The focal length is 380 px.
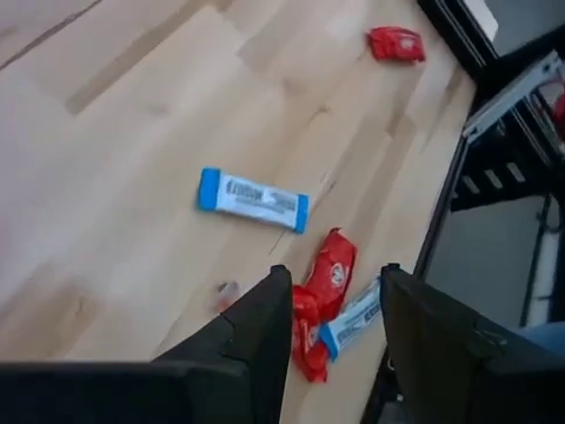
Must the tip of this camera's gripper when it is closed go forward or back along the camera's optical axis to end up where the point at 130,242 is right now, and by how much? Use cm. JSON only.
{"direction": "forward", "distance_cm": 14.5}

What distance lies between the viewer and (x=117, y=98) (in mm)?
267

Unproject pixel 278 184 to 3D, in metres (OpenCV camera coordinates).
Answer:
(-0.003, -0.023, 0.325)

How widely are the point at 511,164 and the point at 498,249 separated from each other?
162.0 cm

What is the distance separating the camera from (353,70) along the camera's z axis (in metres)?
0.41

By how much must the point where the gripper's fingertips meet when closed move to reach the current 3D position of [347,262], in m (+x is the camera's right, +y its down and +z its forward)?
(0.040, 0.023, 0.218)

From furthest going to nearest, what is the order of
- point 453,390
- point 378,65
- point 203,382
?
point 378,65 → point 453,390 → point 203,382

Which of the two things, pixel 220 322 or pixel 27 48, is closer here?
pixel 220 322

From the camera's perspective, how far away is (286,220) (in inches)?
12.30

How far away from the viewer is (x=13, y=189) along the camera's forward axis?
0.23 meters

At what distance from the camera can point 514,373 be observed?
48mm

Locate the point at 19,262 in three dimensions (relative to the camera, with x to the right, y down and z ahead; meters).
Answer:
(-0.148, 0.028, 0.220)

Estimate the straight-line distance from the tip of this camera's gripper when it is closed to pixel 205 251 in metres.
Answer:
0.18

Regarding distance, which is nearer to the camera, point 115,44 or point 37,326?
point 37,326

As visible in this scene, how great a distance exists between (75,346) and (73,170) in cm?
10.7

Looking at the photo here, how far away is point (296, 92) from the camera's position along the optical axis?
0.36 meters

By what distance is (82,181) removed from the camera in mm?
245

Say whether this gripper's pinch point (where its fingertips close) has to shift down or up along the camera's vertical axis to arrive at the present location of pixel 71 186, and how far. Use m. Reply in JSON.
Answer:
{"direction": "up", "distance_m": 0.036}

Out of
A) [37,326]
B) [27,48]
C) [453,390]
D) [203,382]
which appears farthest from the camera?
[27,48]

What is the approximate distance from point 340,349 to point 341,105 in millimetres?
235

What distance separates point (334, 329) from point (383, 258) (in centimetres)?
9.9

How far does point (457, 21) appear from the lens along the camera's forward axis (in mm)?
533

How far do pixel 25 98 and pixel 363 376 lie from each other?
32.6 cm

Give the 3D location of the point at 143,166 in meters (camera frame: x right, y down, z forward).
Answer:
(-0.096, -0.031, 0.268)

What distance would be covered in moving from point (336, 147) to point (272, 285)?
0.29 m

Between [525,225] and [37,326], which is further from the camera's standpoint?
[525,225]

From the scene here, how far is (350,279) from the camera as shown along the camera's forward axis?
12.79 inches
